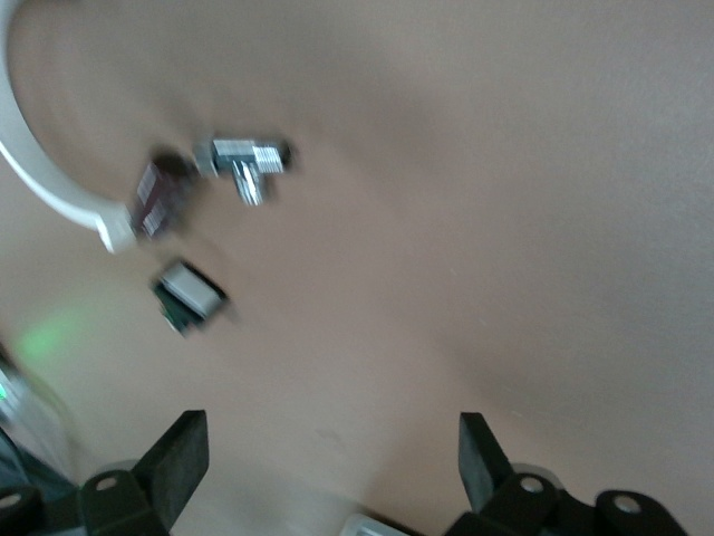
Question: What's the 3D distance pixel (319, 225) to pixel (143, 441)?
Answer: About 41.0 centimeters

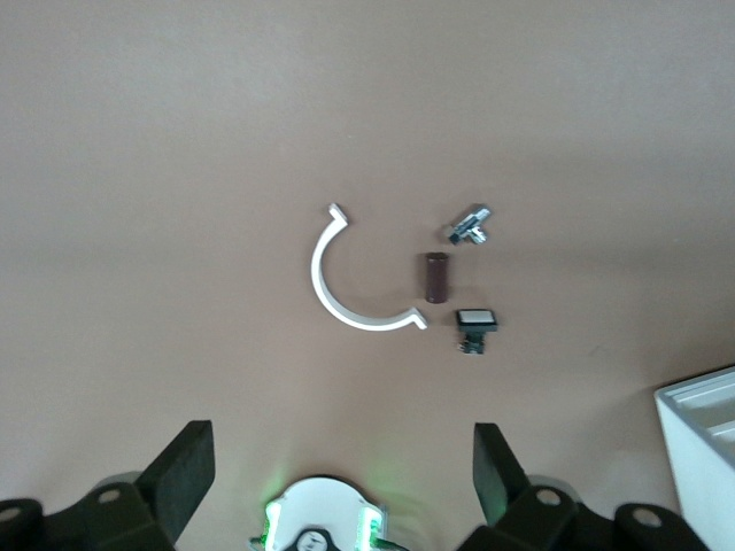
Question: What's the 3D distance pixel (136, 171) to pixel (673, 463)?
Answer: About 84.8 centimeters

